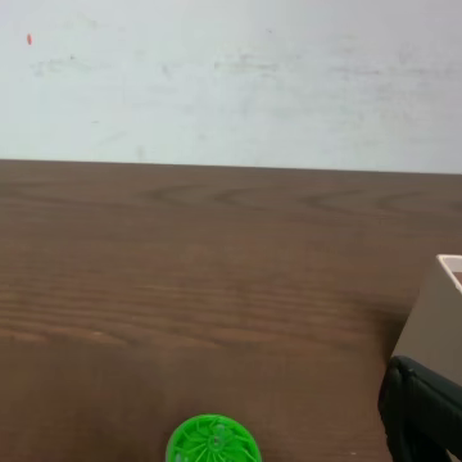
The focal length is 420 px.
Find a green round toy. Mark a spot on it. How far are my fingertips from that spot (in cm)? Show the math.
Where the fingertips would meet: at (172, 379), depth ≈ 9.5 cm
Green round toy: at (212, 438), depth ≈ 23.0 cm
Forward = object depth − fingertip depth = 23.0 − 9.5 = 13.5 cm
Right of the fingertips ≈ 2.1 cm
Down from the fingertips ≈ 8.1 cm
Distance = √(forward² + right² + down²) = √(13.5² + 2.1² + 8.1²) = 15.9 cm
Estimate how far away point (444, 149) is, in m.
0.592
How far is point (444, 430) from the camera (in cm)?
7.6
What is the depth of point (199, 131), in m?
0.577
